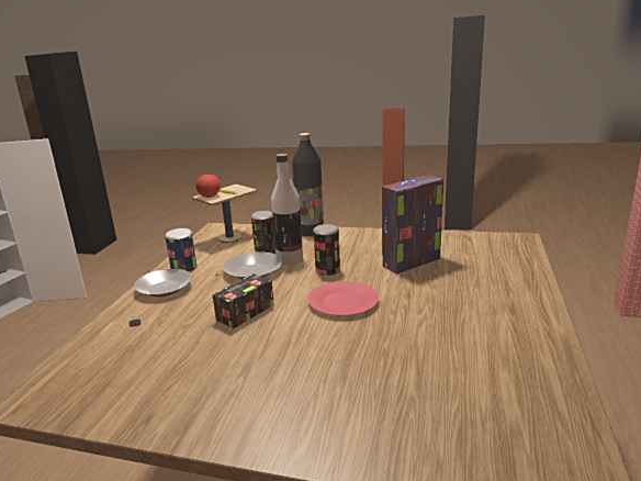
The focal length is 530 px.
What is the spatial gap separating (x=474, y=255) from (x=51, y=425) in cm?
109.6

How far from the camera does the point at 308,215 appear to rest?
63.93 inches

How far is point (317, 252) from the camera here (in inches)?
53.84

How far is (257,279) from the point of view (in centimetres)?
122.9

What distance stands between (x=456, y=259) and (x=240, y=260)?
584mm

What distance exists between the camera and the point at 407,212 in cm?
133.4

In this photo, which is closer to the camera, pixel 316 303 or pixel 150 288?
pixel 316 303

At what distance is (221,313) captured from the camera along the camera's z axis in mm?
1168

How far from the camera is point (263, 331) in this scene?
3.754 feet

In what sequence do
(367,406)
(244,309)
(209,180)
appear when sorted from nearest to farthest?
(367,406), (244,309), (209,180)

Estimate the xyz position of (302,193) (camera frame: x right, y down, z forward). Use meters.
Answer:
(-0.056, -0.141, 1.601)

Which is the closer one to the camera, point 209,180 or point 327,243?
point 327,243

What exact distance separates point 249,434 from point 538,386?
504 mm

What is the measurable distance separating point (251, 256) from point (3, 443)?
1.188 metres

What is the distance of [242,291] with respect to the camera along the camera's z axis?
1.174 m

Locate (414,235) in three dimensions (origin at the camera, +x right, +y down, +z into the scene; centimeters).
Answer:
(23.7, -1.2, 137.0)

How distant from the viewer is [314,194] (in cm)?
160.4

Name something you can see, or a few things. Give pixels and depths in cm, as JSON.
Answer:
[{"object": "bottle", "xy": [287, 216], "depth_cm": 140.6}, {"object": "can", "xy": [181, 249], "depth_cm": 141.0}, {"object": "box", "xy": [243, 300], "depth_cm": 116.1}]
